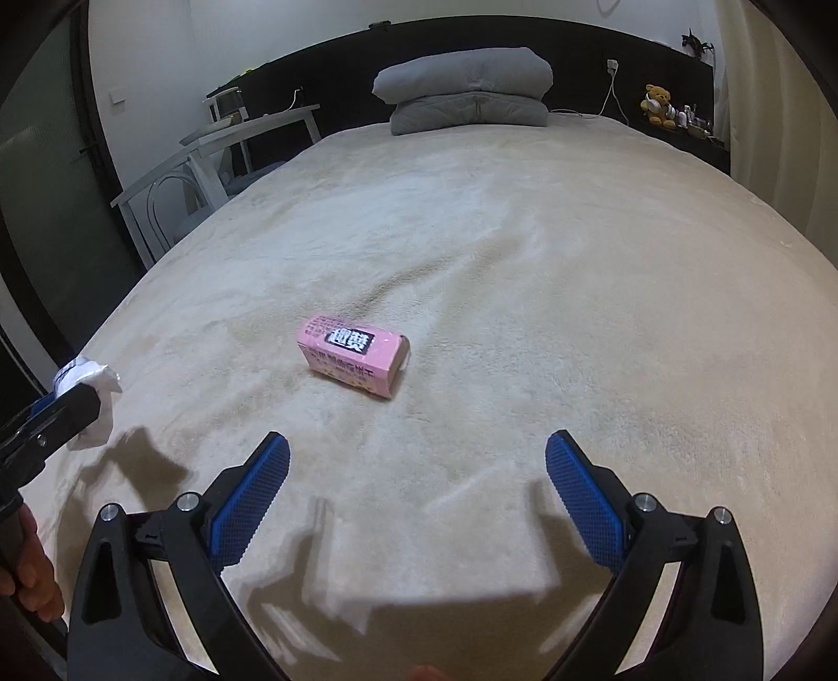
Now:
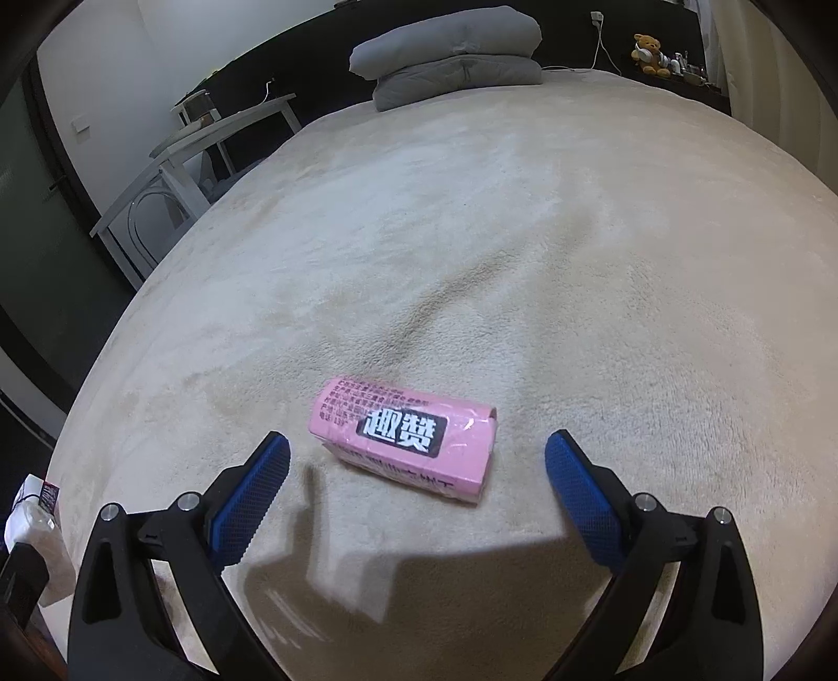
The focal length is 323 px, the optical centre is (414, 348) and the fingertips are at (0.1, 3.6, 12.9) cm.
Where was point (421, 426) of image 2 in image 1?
[360, 338]
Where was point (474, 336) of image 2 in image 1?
[409, 305]
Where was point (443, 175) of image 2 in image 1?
[425, 203]
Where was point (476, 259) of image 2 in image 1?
[422, 261]
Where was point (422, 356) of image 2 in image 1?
[375, 316]
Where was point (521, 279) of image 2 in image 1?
[448, 275]
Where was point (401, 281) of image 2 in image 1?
[372, 272]
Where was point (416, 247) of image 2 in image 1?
[388, 252]
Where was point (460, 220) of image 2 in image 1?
[424, 236]
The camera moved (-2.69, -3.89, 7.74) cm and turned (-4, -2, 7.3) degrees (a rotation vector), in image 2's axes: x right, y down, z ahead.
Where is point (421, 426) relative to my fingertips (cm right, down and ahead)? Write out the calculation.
Same point in image 1: (360, 338)
Lens distortion: small
Corrected for the turn = (360, 338) rotated by (4, 2, -7.3) degrees = (369, 322)
Shift in y = 322 - 426 = -104 px
Pixels from centre = 322 - 348 = -26 px
Depth = (focal length * move down - pixels from centre * move ahead) / shift = (323 * (-3.89) - (-26) * 7.74) / (-104) = (-1256.47 - (-201.24)) / (-104) = -1055.23 / (-104) = 10.1 cm
Right of the camera = (x - centre x) * depth / focal length = (421 - 414) * 10.1 / 323 = 0.2 cm
Down from the camera = (y - centre y) * depth / focal length = (426 - 348) * 10.1 / 323 = 2.4 cm
Offset = (right, down, depth) - fingertips = (0.2, 2.4, 10.1) - (0.1, 3.6, 12.9) = (0.1, -1.2, -2.8) cm
Between the fingers? maybe
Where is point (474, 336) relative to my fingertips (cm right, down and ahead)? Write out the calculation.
Same point in image 1: (409, 305)
Lens distortion: small
Corrected for the turn = (409, 305) rotated by (4, 2, -7.3) degrees = (413, 282)
Shift in x = 413 - 474 = -61 px
Pixels from centre = 413 - 414 = -1 px
Depth = (focal length * move right - pixels from centre * move ahead) / shift = (323 * (-2.69) - (-1) * 7.74) / (-61) = (-868.87 - (-7.74)) / (-61) = -861.13 / (-61) = 14.1 cm
Right of the camera = (x - centre x) * depth / focal length = (474 - 414) * 14.1 / 323 = 2.6 cm
Down from the camera = (y - centre y) * depth / focal length = (336 - 348) * 14.1 / 323 = -0.5 cm
Offset = (right, down, depth) - fingertips = (2.6, -0.5, 14.1) - (0.1, 3.6, 12.9) = (2.5, -4.1, 1.2) cm
Between the fingers? no
